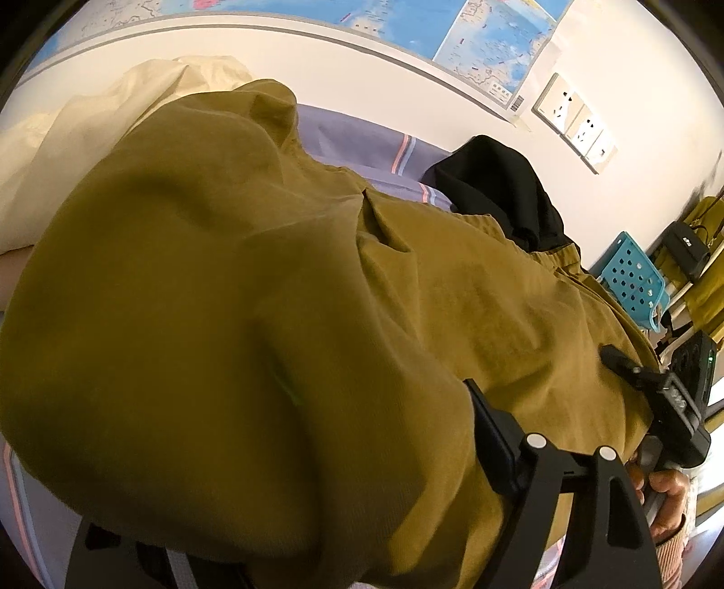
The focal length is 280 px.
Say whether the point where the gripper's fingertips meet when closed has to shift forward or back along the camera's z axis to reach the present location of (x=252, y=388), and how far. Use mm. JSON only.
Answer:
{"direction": "back", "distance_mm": 66}

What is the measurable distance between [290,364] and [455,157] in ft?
1.17

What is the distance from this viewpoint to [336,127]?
0.888ft

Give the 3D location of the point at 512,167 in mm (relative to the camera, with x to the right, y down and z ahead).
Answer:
(192, -176, 280)

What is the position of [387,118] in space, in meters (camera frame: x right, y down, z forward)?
(0.034, -0.227, 0.280)

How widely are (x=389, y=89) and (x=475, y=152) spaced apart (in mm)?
137

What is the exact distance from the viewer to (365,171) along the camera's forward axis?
264 millimetres

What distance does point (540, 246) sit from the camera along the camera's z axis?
30.3 centimetres

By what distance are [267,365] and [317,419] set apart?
19 millimetres

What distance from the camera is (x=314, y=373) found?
0.07 metres

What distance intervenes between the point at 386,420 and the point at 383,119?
335 millimetres

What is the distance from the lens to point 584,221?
1.468 feet

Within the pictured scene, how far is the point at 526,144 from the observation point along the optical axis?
0.987ft

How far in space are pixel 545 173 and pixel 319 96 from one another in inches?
14.25

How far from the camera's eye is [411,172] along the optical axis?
0.32 meters

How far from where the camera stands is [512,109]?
0.845 feet

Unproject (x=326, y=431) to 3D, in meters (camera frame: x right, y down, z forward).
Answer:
(-0.008, 0.029, 0.061)

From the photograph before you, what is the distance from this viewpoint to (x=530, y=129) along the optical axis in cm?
27.8

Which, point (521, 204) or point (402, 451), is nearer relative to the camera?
point (402, 451)

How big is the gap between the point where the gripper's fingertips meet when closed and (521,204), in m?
0.30

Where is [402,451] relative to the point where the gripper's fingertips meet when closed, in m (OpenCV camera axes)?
(0.010, -0.003, -0.074)

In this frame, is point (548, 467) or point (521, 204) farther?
point (521, 204)

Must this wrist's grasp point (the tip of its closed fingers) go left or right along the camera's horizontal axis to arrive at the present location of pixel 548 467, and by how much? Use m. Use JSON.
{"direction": "right", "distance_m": 0.051}

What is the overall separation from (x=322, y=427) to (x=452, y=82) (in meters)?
0.36
